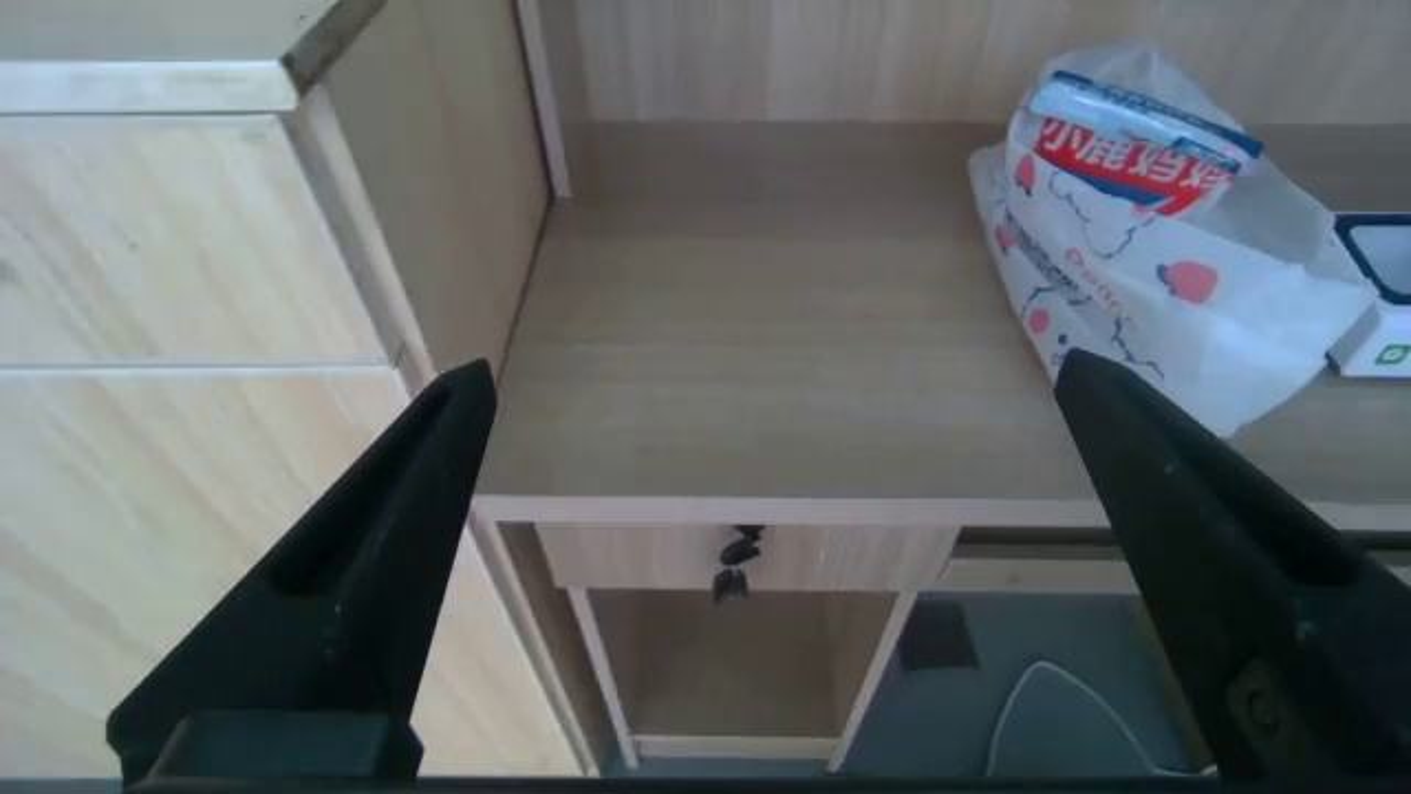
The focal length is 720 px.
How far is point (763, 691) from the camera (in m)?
0.868
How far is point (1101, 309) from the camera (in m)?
0.418
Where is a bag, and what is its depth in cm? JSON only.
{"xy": [1213, 296], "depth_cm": 36.3}
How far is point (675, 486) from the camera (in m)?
0.417
